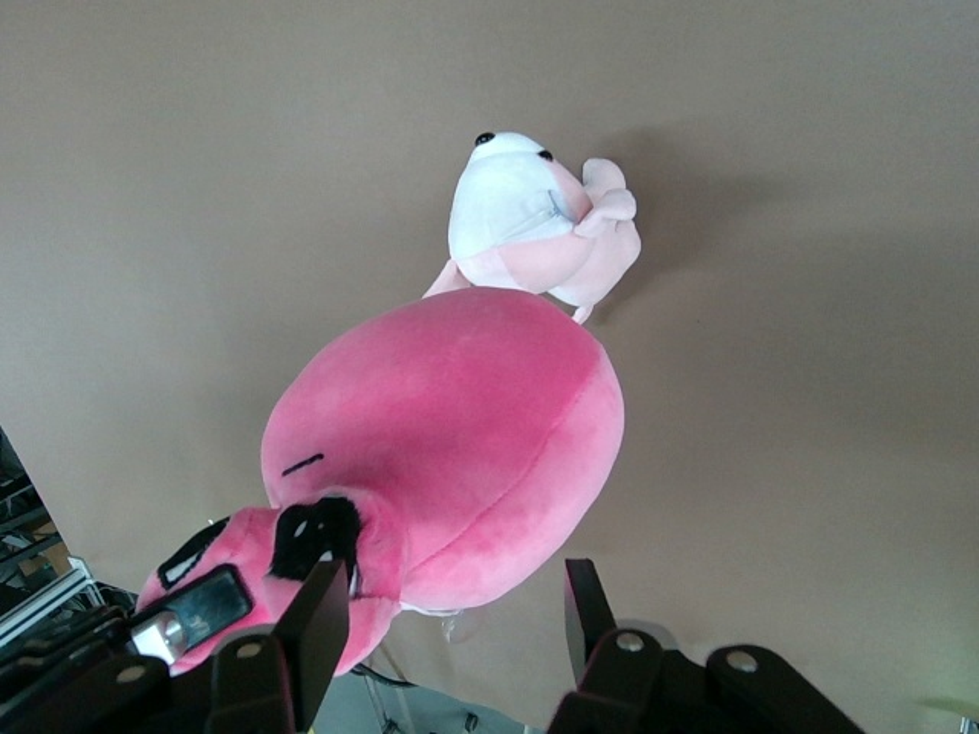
Is the pink toy at pixel x=439, y=447 less than 0.08 m from where the fingers end? Yes
